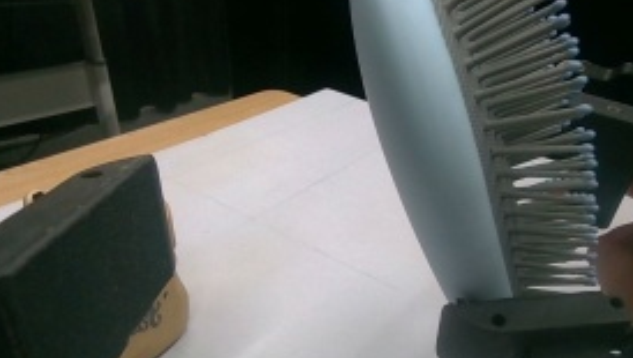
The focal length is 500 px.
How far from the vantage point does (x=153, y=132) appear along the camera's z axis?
576mm

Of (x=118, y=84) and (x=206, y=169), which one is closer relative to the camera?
(x=206, y=169)

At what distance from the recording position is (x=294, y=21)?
156.3 centimetres

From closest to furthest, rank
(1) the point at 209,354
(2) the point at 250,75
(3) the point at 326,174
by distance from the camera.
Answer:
(1) the point at 209,354 < (3) the point at 326,174 < (2) the point at 250,75

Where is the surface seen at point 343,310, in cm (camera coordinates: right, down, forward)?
(1.7, 8.3, 31.1)

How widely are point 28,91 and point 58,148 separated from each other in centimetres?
38.7

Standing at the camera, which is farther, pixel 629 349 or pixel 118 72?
pixel 118 72

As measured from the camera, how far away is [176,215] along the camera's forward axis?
405 millimetres

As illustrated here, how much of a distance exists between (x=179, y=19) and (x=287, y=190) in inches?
80.94

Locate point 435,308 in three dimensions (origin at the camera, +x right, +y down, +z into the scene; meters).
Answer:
(0.077, 0.084, 0.312)

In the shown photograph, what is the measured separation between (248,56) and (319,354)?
4.810 ft

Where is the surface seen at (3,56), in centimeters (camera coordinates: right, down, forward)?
(-90.1, -35.3, 161.0)

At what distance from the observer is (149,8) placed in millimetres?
2185

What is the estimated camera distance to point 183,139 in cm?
55.8

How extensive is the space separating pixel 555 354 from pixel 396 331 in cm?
20.1

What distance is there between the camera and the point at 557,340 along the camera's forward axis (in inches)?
3.91

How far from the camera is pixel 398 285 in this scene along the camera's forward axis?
334mm

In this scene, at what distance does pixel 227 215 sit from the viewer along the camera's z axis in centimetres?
40.6

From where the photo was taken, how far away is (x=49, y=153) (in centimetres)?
198.1

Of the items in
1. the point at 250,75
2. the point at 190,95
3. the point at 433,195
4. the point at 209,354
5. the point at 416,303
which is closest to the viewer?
the point at 433,195

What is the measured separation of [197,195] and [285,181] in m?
0.075

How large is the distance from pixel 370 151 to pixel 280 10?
1095 millimetres
